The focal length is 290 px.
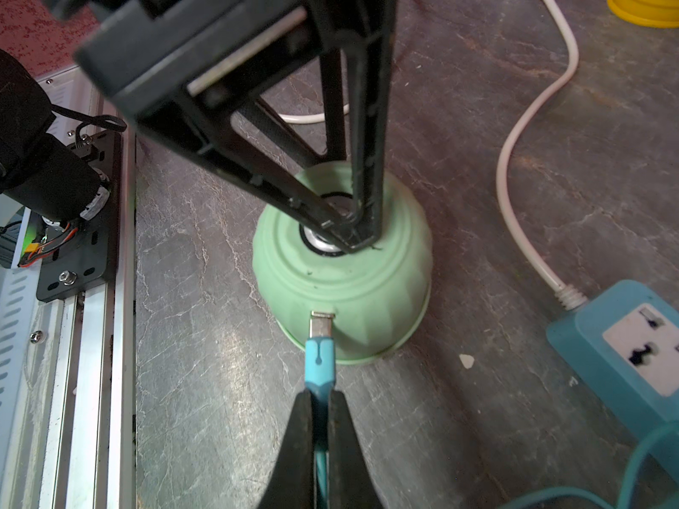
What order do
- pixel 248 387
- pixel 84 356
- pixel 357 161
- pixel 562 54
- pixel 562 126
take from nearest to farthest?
pixel 357 161, pixel 248 387, pixel 84 356, pixel 562 126, pixel 562 54

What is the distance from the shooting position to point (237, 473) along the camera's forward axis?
182mm

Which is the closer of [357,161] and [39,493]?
[357,161]

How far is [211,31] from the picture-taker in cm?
5.1

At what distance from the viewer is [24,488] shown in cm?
18.8

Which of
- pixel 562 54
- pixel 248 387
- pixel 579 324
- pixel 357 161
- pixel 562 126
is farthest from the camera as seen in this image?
pixel 562 54

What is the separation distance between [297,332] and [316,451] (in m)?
0.04

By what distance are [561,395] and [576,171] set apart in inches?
6.55

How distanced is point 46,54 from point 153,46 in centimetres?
61.2

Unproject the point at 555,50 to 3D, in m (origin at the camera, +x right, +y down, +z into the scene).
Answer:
(0.223, -0.198, 0.306)

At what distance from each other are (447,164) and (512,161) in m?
0.05

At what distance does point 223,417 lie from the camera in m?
0.20

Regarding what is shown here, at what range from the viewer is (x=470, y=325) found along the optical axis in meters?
0.20

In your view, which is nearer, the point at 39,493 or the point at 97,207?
the point at 39,493

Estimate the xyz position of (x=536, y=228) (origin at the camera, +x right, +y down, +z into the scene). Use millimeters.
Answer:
(149, -18, 227)

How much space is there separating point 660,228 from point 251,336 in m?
0.31

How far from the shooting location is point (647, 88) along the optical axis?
0.27m

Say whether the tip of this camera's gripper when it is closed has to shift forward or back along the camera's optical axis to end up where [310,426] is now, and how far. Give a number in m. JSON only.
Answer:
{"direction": "back", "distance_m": 0.017}

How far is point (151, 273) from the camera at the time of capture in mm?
251

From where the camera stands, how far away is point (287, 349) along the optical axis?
0.21 meters

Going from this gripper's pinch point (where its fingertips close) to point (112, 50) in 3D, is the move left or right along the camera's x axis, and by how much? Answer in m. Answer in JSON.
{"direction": "left", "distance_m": 0.038}

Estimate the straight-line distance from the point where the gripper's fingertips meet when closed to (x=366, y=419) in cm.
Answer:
10.6

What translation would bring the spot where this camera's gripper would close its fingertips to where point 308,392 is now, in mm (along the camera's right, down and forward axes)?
(-5, -8, -5)

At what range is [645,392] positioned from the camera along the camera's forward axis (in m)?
0.15

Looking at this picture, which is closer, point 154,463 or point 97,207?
point 154,463

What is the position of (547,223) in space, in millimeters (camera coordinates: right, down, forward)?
(158, -22, 228)

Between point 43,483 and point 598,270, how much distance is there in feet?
1.35
